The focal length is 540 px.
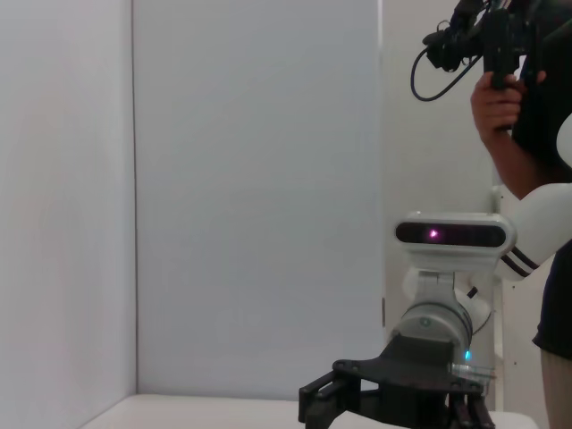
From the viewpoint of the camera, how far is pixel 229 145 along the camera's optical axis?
81.8cm

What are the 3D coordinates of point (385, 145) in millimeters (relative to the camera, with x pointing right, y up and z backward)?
(308, 209, -1592)

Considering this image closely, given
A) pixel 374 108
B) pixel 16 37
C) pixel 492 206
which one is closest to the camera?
pixel 16 37

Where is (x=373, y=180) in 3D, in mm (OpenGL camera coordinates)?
(134, 53, -782)

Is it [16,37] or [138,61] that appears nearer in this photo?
[16,37]

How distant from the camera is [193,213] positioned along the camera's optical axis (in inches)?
32.73

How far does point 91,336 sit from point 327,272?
0.337 m

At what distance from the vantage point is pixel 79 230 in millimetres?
710

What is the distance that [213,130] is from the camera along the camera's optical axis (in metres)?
0.821

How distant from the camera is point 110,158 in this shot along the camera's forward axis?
2.556 feet

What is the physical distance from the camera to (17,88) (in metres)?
0.592

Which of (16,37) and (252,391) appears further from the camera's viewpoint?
(252,391)

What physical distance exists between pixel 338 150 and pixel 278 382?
0.354 meters

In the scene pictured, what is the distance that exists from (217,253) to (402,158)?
0.910 metres

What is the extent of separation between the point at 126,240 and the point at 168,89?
0.238m

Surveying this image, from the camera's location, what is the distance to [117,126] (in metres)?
0.796

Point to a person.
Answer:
[527,107]

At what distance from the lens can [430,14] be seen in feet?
5.163
